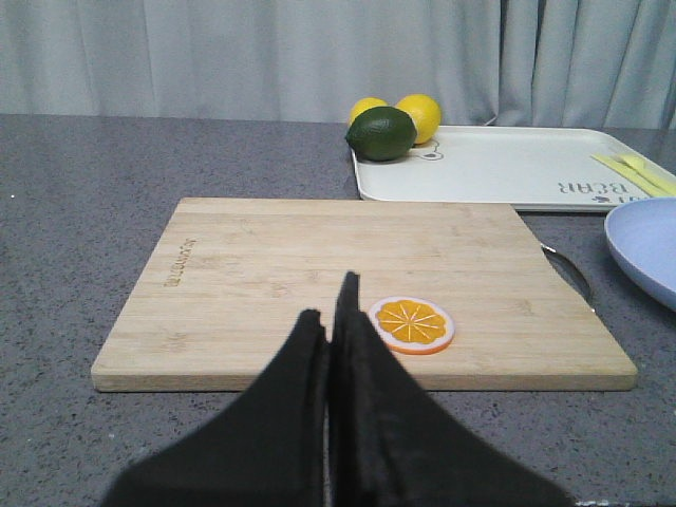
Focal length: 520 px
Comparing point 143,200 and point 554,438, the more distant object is point 143,200.
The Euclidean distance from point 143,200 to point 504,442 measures 0.42 m.
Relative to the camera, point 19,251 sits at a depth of 0.45 m.
